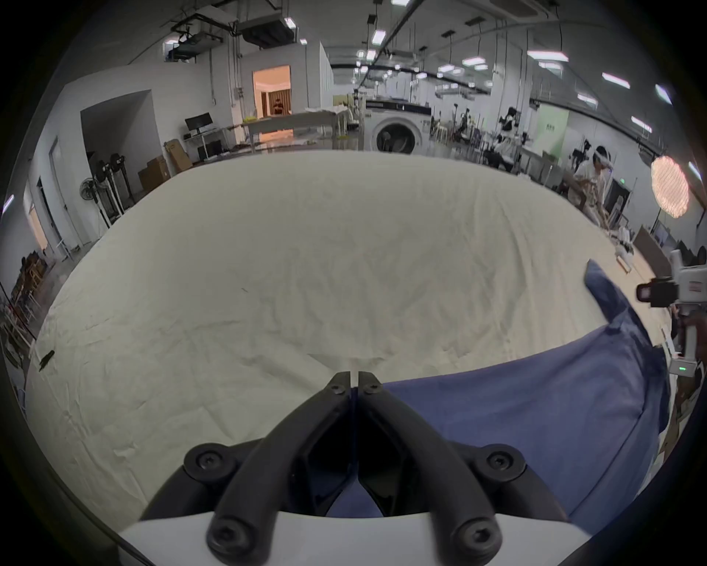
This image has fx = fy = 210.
1. Please verify whether the lens is less than 10 cm from pixel (170, 276).
nope
2. Please verify whether the lens is less than 50 cm from pixel (314, 213).
yep
3. Please verify whether the lens is less than 90 cm from pixel (482, 181).
yep
4. Please verify whether the lens is less than 800 cm from pixel (502, 168).
yep
5. Please verify whether the lens is less than 10 cm from pixel (233, 202).
nope
6. Please verify whether the lens is less than 50 cm from pixel (256, 216).
yep
7. What's the camera's distance to pixel (429, 167)? Reply in plain English.
Close to 56.8 cm.
